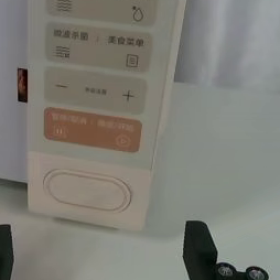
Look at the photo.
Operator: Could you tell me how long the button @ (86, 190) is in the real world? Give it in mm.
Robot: 57
